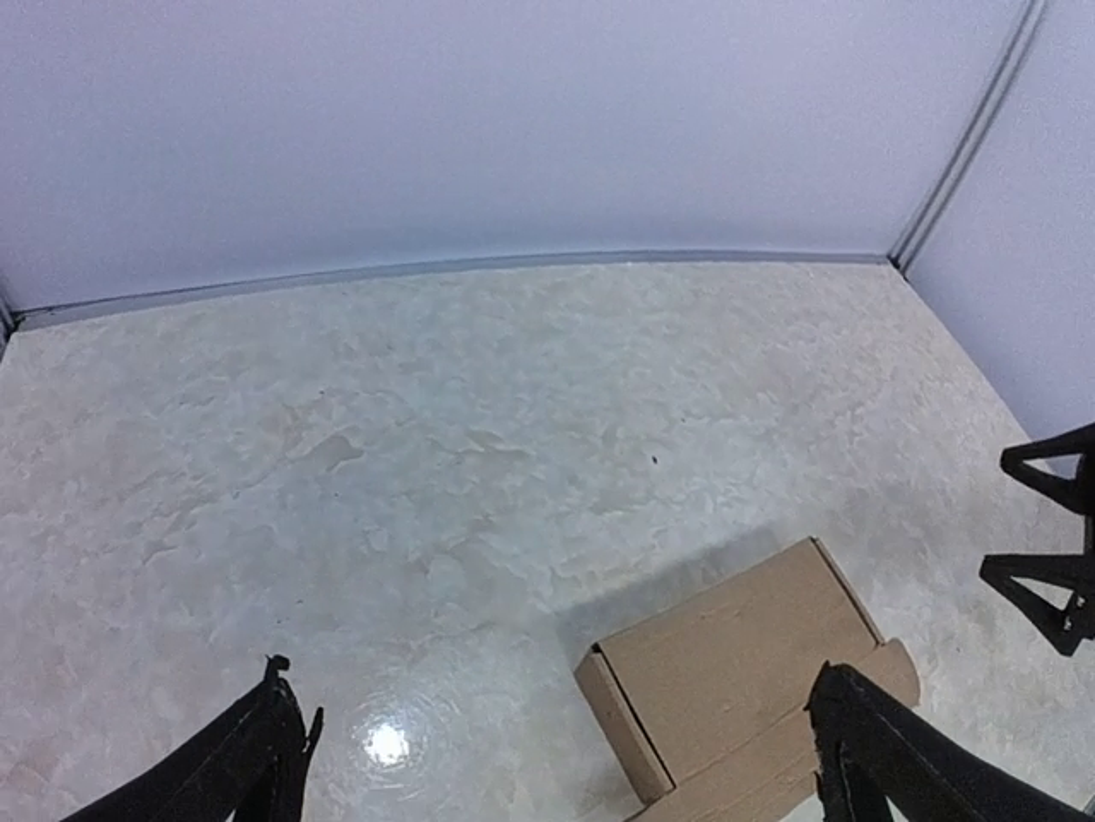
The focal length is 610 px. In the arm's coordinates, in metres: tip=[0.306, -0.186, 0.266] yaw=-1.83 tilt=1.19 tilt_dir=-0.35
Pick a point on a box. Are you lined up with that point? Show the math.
Box: pixel (697, 692)
Spot straight below the gripper: (455, 806)
Error right in the image: about 0.126 m
Error up in the image: about 0.059 m
Image right, in the arm's axes = (cos(yaw), sin(yaw)) = (cos(-1.83), sin(-1.83)) = (-0.256, -0.967)
Image up, in the arm's axes = (-sin(yaw), cos(yaw)) = (0.967, -0.256)
Move = error right * image right + error up * image up = 0.126 * (-0.256, -0.967) + 0.059 * (0.967, -0.256) = (0.025, -0.137) m
Target = tip + move = (0.306, -0.186) + (0.025, -0.137) = (0.331, -0.323) m
Distance to move = sqrt(0.025^2 + (-0.137)^2) = 0.139 m
Lined up (within 0.02 m)? 0.139 >= 0.02, so no
